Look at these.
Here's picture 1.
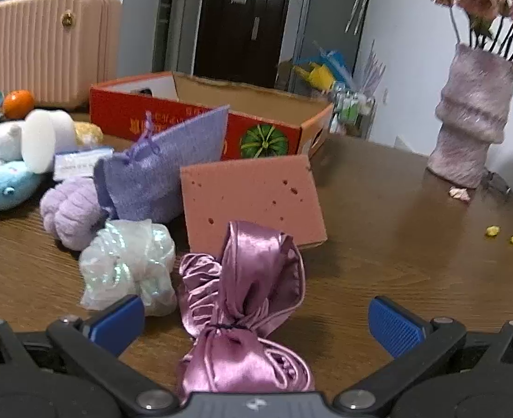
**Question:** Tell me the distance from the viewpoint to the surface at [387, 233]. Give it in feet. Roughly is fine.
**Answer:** 1 ft

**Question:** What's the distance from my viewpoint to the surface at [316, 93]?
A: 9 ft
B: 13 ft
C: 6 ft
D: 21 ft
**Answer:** A

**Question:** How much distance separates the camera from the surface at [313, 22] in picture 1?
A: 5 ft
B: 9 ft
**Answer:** B

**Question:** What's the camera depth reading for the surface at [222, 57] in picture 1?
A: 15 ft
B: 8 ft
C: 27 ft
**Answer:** A

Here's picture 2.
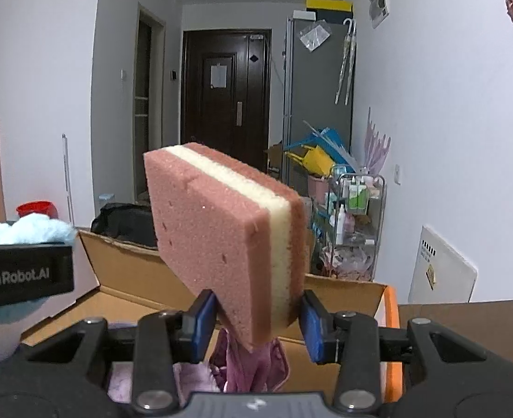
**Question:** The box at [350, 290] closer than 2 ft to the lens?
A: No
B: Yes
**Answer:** B

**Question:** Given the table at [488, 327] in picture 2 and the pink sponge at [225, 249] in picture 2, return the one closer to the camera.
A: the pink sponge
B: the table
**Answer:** A

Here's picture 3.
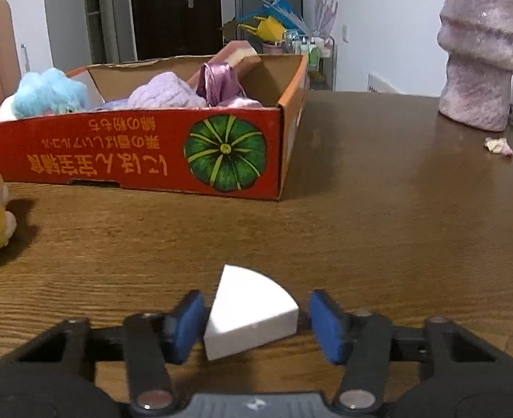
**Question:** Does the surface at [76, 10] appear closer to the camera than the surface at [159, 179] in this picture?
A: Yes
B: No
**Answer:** B

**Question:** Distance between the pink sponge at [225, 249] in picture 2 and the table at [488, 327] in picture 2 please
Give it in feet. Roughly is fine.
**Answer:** 1 ft

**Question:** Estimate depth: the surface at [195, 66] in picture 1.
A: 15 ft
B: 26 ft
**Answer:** A

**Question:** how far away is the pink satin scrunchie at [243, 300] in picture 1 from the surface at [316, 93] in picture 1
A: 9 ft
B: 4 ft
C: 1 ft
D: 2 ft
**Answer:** A

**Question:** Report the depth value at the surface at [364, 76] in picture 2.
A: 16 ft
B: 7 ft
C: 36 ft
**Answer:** B

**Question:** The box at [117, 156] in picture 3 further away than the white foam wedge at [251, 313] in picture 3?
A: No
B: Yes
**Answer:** B

